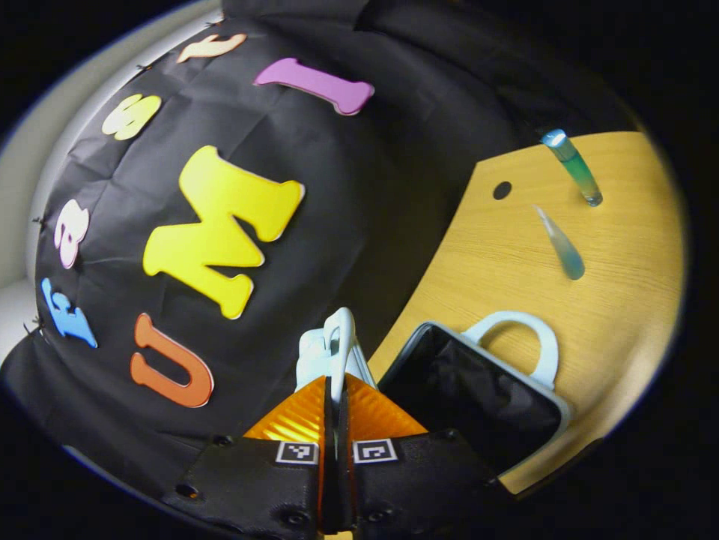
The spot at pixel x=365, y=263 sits 456 millimetres from the camera.
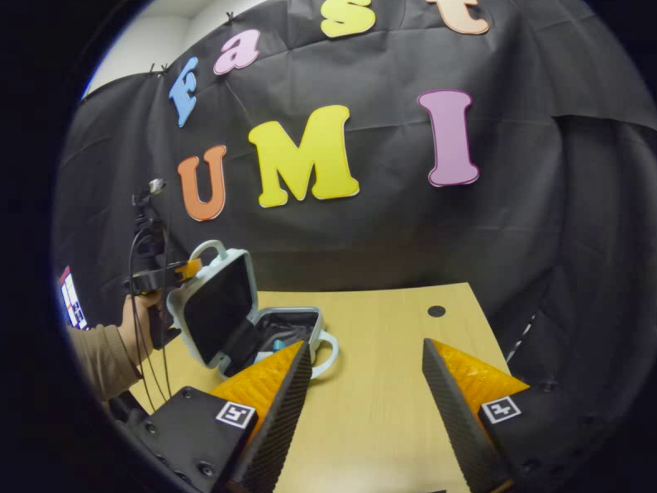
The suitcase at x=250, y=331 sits 694 millimetres from the camera.
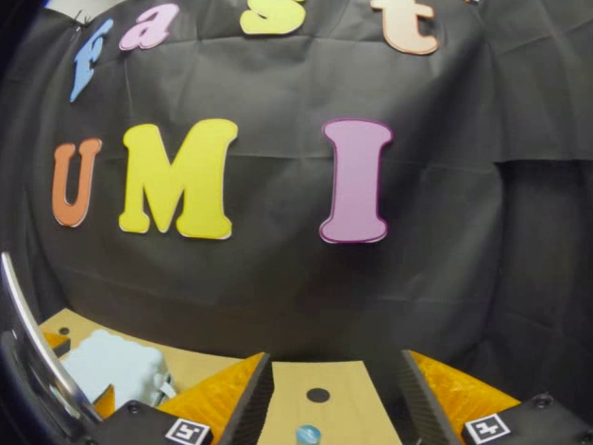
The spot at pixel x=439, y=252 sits 799 millimetres from the camera.
